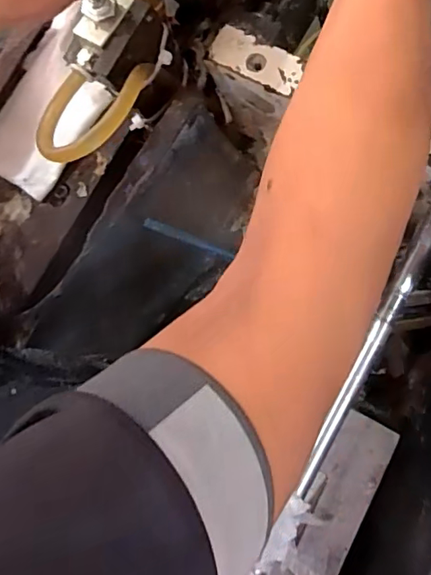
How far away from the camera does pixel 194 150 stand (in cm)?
40.1

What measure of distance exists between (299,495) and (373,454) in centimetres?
6.5

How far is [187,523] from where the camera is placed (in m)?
0.15

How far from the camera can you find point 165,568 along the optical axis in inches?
5.94

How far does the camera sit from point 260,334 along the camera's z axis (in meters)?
0.18

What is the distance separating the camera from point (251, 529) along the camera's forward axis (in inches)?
6.50

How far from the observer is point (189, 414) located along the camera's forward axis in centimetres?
16.0

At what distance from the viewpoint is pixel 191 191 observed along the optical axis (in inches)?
16.57

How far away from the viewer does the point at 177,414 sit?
0.16 metres

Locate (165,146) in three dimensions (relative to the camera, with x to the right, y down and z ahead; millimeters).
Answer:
(-29, -98, 334)

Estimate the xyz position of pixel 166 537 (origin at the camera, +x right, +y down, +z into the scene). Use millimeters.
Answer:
(-9, 62, 149)

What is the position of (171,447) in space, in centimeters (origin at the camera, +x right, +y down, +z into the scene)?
(-0.9, 4.2, 15.4)

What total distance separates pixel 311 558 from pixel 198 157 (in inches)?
12.26

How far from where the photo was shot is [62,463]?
15.2cm
